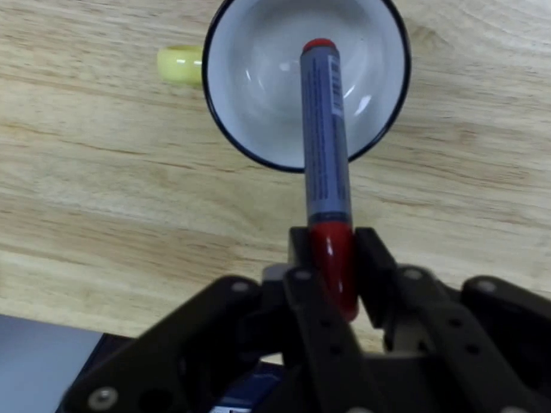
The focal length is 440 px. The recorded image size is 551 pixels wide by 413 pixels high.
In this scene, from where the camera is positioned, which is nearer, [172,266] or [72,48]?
[72,48]

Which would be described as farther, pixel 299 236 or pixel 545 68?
pixel 545 68

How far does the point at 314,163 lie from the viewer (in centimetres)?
18.1

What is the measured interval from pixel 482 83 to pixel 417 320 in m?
0.229

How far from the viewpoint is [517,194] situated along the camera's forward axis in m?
0.314

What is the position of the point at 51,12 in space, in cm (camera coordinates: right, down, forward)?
(-14.6, -12.6, 28.0)

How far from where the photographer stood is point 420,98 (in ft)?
0.951

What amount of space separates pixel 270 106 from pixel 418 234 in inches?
6.41

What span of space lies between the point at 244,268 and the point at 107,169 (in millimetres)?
132

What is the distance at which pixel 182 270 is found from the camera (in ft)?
1.178

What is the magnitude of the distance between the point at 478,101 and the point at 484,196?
6.9cm

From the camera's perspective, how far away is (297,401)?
83 mm

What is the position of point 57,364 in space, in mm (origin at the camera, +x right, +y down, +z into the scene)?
(-510, 372, 1006)

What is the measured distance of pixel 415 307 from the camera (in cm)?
10.9

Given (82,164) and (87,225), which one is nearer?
(82,164)

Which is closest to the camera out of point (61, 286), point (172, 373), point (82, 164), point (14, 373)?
point (172, 373)

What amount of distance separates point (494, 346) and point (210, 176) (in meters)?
0.253

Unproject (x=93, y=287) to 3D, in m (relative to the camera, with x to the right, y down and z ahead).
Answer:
(-0.158, 0.070, 0.372)

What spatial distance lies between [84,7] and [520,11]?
10.55 inches

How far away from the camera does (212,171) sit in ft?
1.051

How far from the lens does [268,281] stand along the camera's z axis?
13.3cm

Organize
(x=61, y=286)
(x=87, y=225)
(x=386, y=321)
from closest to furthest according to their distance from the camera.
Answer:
(x=386, y=321)
(x=87, y=225)
(x=61, y=286)

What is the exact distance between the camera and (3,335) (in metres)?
1.005
